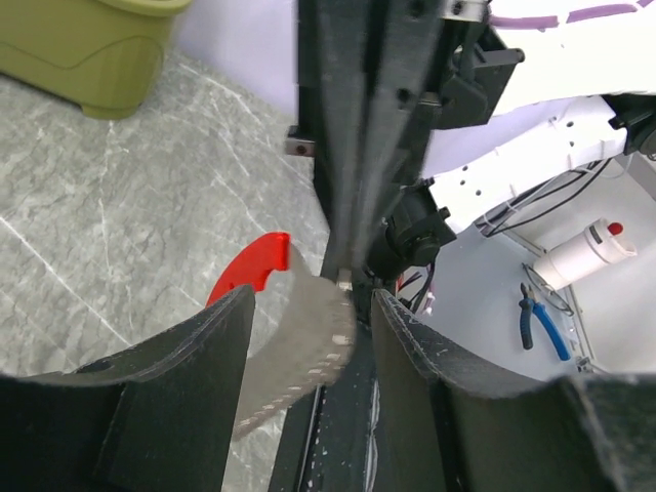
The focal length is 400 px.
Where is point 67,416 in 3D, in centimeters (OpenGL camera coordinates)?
(-3.2, -2.1, -4.9)

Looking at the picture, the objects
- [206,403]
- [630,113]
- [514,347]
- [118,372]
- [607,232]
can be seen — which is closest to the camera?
[118,372]

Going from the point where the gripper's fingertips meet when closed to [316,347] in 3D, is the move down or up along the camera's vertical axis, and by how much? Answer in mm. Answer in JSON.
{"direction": "down", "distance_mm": 30}

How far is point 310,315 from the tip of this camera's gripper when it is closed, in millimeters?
41

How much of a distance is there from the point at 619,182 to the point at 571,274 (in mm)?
207

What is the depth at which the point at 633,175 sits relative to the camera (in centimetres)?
74.6

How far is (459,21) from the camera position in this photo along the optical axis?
17.6 cm

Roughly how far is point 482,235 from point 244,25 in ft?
1.928

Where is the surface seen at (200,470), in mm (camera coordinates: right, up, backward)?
(-29, -52, -92)

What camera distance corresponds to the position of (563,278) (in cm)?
80.3

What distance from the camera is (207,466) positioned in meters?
0.098

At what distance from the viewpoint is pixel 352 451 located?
41.2cm

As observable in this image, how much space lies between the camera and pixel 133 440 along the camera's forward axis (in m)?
0.062

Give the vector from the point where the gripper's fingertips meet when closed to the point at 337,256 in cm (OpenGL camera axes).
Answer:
(1.1, 1.4, -1.9)

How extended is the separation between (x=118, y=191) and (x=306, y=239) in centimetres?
23.7

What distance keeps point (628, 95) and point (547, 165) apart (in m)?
0.093

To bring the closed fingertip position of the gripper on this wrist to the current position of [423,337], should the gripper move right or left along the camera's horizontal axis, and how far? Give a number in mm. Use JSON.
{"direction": "right", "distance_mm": 29}

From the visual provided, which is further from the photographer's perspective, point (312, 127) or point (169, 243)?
point (169, 243)

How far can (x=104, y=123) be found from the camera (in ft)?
1.580

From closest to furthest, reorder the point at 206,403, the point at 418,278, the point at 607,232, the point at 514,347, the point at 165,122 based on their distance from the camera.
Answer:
the point at 206,403
the point at 165,122
the point at 418,278
the point at 514,347
the point at 607,232

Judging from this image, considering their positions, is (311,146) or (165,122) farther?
(165,122)

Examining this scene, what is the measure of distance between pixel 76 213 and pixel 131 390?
1.350ft

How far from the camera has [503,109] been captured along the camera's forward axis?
1.033 feet

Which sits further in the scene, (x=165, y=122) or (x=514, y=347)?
(x=514, y=347)

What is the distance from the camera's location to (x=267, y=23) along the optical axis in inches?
25.27

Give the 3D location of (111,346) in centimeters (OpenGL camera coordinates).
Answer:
(-19.0, -8.7, -35.2)

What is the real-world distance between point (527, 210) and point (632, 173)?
195 millimetres
